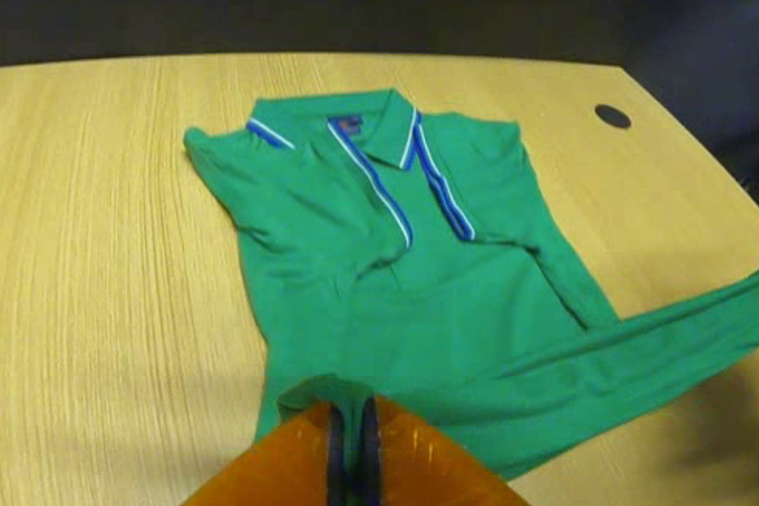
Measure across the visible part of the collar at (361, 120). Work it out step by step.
Real size ~ 12.3 cm
Edge pixels: (271, 99), (412, 133)
Size in the image = sqrt((412 - 271)**2 + (133 - 99)**2) = 145 px
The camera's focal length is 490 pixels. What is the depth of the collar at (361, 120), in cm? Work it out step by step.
Depth = focal length * real size / size in the image = 490 * 12.3 / 145 = 41.6 cm
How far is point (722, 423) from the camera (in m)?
0.264
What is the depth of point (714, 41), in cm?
43.7
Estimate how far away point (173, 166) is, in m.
0.343
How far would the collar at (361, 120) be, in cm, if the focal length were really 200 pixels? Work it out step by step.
Depth = focal length * real size / size in the image = 200 * 12.3 / 145 = 17.0 cm
